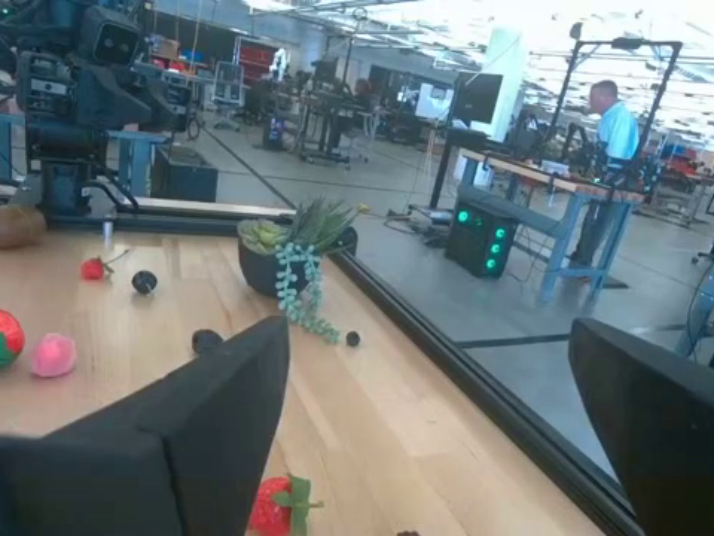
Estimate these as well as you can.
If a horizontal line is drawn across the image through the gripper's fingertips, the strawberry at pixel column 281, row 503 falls below it.
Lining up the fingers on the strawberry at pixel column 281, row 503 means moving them 0.062 m left and 0.160 m down.
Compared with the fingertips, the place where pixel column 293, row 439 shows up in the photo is lower.
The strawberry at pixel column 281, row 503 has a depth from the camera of 0.265 m.
